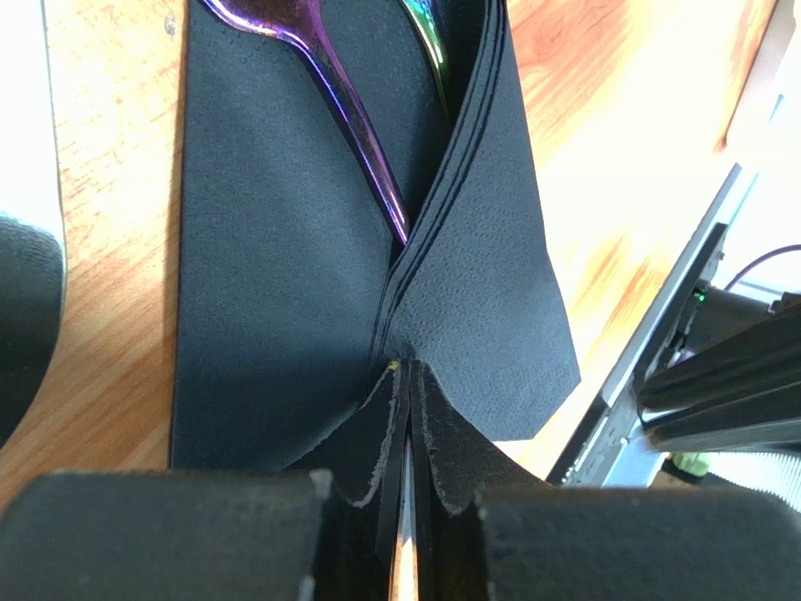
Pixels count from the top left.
Q1. From the camera's view, compared with the napkin located at x=271, y=250, is the greenish spoon handle located at x=430, y=37 right or left?
A1. Right.

Q2. Does the gripper overshoot the purple fork located at x=353, y=107 with its fingertips when it advances 3 cm in its pointing direction? True or false?
A2. True.

Q3. For moving the napkin located at x=271, y=250 to the greenish spoon handle located at x=430, y=37, state the direction in the image: up or down.
A3. Up.

Q4. Is the purple fork located at x=353, y=107 currently to the left of your hand? True or false?
A4. True.

